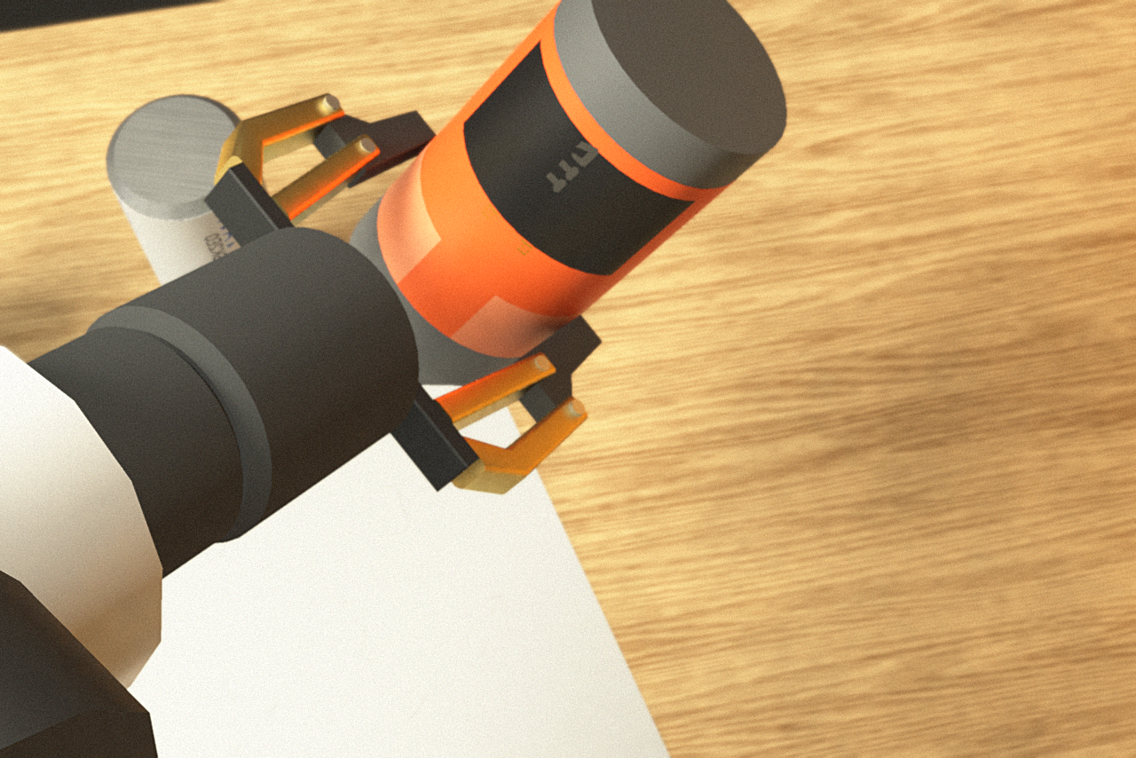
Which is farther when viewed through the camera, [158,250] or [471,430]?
[471,430]

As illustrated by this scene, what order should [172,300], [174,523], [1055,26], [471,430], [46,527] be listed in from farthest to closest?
[1055,26]
[471,430]
[172,300]
[174,523]
[46,527]

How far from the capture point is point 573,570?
657mm

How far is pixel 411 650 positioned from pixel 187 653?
9.0cm

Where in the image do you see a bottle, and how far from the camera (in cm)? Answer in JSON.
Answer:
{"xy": [569, 174], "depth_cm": 39.6}

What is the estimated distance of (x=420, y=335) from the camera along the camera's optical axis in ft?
1.456

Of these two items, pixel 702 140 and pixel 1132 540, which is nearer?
pixel 702 140

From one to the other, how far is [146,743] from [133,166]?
346 mm

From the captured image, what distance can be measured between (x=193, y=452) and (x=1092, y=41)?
1.893ft

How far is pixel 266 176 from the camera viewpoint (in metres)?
0.729

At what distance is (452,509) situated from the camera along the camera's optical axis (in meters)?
0.667

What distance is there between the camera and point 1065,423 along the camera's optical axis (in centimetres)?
68.5

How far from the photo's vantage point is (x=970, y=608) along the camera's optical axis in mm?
653

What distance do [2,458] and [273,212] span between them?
0.131 meters

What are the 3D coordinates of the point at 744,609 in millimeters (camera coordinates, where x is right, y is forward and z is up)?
(72, 652, -94)

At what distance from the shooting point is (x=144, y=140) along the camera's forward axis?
1.903 feet

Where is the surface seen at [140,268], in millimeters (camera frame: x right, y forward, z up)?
(-190, 710, 49)

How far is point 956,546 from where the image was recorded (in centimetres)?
66.4
